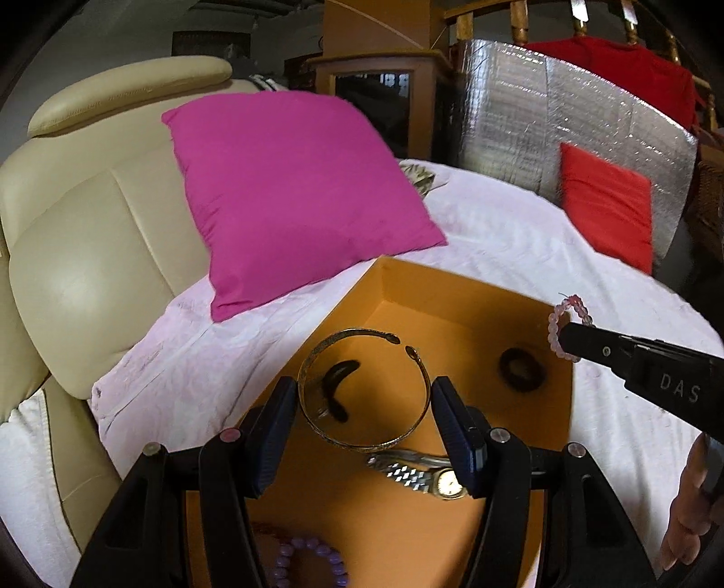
depth from camera for point (x=476, y=394)
Tell me briefly.

8.7 in, roughly.

In this picture, how far from the camera is point (x=309, y=272)? Answer in a sentence.

The camera is 13.4 in from point (x=309, y=272).

Which is the more distant of point (x=497, y=130) and point (x=378, y=297)? Tell me briefly.

Looks like point (x=497, y=130).

Of point (x=241, y=144) and point (x=231, y=423), which sits deeper in the scene? Answer in a sentence.

Point (x=241, y=144) is more distant.

Please tell me the depth of point (x=193, y=194) as seen from the camera. Answer in a sentence.

It's 11.1 in away.

